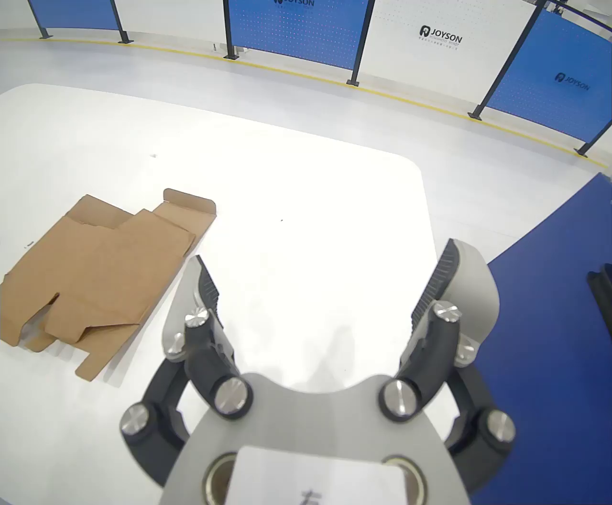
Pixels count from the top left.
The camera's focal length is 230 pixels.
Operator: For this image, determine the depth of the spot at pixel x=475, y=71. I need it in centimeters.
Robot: Roughly 229 cm.
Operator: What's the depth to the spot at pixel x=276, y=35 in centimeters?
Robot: Somewhere near 243 cm.
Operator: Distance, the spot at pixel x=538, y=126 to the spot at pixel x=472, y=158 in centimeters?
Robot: Around 138 cm, point to point.
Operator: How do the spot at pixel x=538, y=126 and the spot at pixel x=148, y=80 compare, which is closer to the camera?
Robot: Should be the spot at pixel x=148, y=80.
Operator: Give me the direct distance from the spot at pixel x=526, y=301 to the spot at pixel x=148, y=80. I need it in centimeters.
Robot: Around 307 cm.
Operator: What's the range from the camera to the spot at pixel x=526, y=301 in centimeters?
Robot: It's 32 cm away.
